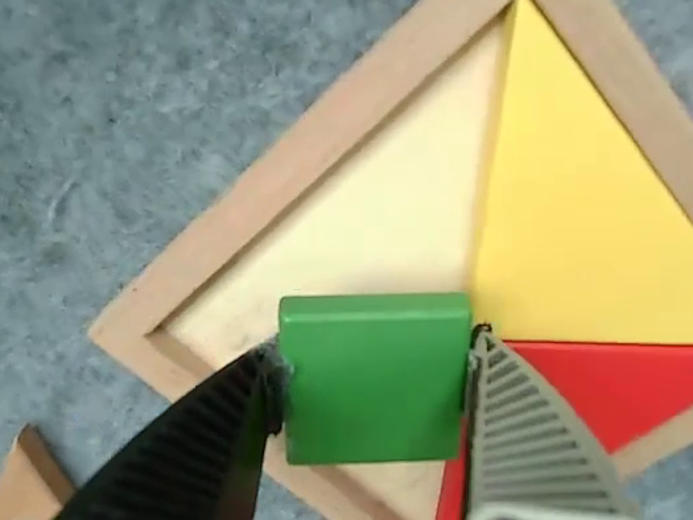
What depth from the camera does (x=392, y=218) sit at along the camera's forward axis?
0.128 meters

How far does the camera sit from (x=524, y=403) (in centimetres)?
10.0

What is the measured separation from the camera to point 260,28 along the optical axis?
11.3cm

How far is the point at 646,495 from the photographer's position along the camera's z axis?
0.168 meters

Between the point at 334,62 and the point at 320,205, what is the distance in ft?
0.094

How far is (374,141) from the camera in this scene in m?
0.120

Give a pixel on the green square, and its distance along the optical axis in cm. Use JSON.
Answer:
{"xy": [368, 355], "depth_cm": 11.7}

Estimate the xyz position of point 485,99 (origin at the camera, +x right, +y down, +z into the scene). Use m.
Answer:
(0.027, -0.031, 0.118)

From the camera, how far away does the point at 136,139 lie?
0.400 feet

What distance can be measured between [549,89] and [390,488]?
0.109 m

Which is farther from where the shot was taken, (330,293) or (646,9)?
(330,293)

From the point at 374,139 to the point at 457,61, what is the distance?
2.1cm

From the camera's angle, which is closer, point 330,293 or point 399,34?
point 399,34

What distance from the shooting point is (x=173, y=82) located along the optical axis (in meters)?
0.117

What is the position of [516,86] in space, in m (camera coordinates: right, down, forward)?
(0.031, -0.031, 0.110)

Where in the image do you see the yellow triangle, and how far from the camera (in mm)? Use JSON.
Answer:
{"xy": [574, 217], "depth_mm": 121}

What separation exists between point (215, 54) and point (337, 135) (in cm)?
2.8

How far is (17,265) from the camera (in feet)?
0.438
